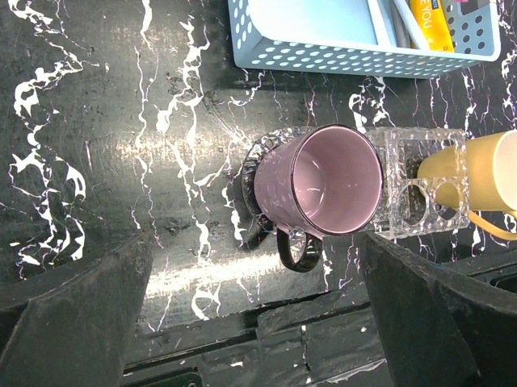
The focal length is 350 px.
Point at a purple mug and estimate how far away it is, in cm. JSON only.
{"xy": [318, 175], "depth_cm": 36.3}
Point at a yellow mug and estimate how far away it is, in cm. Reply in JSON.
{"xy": [503, 153], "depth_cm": 34.1}
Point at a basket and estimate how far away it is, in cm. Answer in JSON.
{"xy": [289, 36], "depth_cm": 27.5}
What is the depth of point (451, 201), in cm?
35.5
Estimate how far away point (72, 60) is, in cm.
28.6
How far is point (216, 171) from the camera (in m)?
0.332
